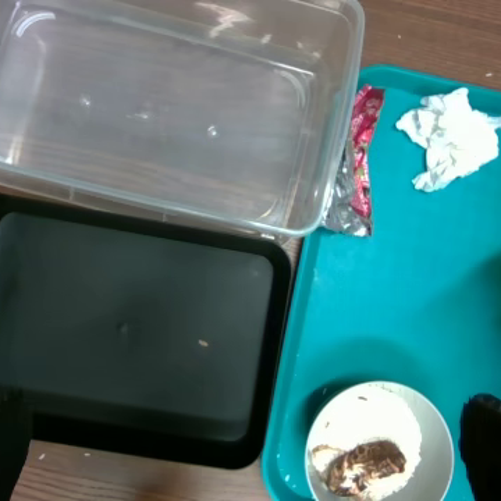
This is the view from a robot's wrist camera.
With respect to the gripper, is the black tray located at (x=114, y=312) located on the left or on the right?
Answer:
Left.
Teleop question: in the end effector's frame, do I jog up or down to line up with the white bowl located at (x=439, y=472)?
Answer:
Down.
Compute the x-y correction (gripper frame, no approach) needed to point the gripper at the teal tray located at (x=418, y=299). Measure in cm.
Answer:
Right by 15.7 centimeters, then down by 15.1 centimeters.
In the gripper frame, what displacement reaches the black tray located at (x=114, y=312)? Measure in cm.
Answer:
Left by 11.6 centimeters, then down by 15.0 centimeters, then forward by 26.1 centimeters.
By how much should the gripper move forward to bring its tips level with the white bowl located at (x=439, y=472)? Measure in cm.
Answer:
18.3 centimeters.
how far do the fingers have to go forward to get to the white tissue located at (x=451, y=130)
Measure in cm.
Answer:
33.9 centimeters.
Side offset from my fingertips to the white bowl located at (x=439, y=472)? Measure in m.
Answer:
Right by 0.159 meters.
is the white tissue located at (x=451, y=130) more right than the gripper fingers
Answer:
Yes.
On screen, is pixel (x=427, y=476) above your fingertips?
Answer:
No.
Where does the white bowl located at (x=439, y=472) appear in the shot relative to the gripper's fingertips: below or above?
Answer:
Below.
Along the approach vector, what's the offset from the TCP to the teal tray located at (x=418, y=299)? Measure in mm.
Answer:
284 millimeters.
